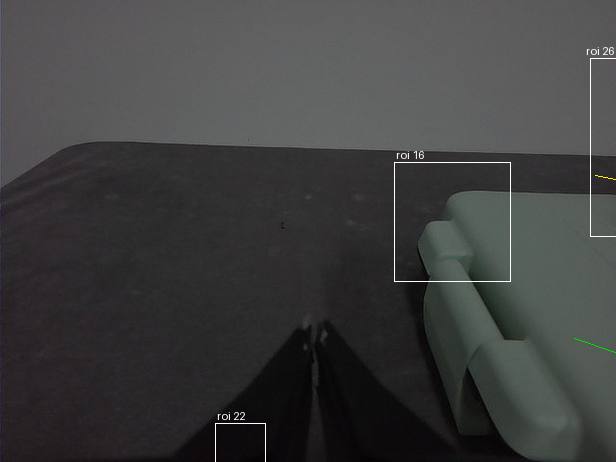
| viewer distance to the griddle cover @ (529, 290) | 23 cm |
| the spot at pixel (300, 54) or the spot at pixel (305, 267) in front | the spot at pixel (305, 267) |
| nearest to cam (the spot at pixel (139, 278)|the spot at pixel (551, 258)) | the spot at pixel (551, 258) |
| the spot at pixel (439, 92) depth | 68 cm |
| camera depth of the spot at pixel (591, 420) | 16 cm |
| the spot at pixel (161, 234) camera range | 45 cm |
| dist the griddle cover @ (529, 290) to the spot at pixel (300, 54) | 53 cm |
